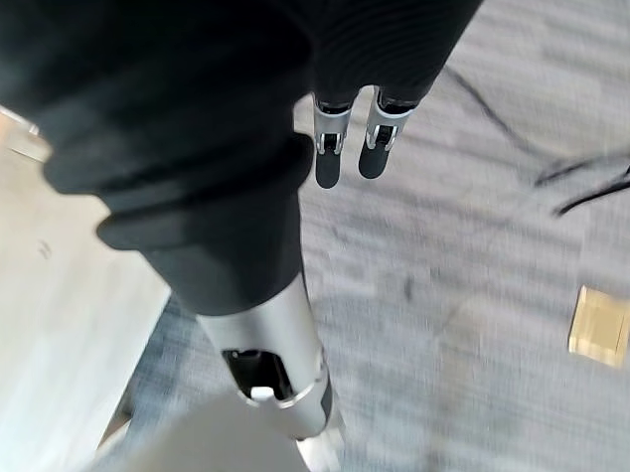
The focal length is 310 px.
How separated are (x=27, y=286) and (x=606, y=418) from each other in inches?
31.80

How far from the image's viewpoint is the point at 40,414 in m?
0.280

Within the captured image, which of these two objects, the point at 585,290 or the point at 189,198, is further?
the point at 585,290

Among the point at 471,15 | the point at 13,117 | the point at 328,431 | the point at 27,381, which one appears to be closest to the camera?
the point at 471,15

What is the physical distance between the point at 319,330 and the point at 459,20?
506mm

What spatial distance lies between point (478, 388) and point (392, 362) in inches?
5.81

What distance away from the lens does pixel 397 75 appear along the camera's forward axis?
92 millimetres

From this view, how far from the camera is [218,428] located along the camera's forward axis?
136 millimetres

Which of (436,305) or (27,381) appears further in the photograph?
(436,305)

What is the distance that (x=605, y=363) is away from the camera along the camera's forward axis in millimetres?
542

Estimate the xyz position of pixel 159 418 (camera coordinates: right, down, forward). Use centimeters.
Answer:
(-27.1, 31.8, 52.1)

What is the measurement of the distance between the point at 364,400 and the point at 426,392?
4.16 inches

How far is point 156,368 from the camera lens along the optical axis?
529mm

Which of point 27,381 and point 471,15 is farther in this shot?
point 27,381

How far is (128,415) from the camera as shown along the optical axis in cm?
52.0

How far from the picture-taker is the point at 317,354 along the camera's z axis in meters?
0.099

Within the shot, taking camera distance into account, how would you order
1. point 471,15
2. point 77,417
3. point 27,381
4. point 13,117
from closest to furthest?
point 471,15, point 13,117, point 27,381, point 77,417

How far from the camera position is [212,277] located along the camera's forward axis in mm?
70

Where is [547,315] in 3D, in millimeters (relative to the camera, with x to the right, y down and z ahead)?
(392, 136, 549)

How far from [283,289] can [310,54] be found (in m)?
0.051

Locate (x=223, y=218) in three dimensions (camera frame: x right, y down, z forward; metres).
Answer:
(-0.019, -0.004, 0.063)

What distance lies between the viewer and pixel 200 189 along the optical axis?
59 mm

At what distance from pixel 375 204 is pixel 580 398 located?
0.472 meters
